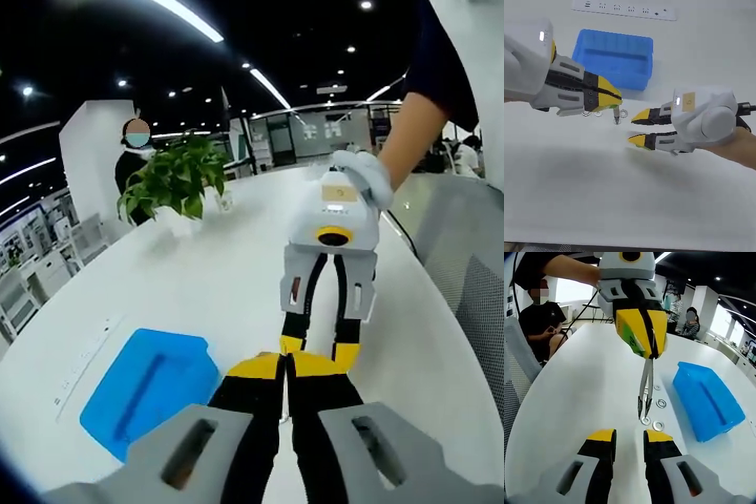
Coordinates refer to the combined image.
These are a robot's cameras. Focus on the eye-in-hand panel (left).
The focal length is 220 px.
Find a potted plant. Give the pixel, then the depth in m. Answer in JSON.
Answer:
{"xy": [175, 178], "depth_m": 0.593}

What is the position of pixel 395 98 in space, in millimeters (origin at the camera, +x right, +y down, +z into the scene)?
(3717, -4303, 4040)

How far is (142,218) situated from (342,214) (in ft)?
4.921

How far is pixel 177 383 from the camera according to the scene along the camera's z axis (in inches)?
9.02

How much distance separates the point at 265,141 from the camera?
5.248 metres

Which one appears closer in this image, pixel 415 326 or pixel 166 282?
pixel 415 326

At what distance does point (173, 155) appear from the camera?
25.13 inches

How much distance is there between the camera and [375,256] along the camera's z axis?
17.9 centimetres

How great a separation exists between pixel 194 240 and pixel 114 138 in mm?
3099

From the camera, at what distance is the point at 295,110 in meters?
4.792

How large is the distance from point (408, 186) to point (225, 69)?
13.646ft

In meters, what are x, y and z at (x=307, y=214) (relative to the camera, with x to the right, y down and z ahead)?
(0.037, -0.026, 0.148)

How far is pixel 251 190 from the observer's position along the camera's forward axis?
1197 mm

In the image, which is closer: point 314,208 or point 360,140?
point 314,208

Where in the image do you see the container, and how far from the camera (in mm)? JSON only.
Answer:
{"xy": [148, 383], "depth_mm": 233}

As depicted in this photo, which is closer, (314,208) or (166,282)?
(314,208)

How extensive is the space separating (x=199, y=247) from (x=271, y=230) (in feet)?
0.671

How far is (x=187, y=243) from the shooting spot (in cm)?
67.8

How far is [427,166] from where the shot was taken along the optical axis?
151.72 inches
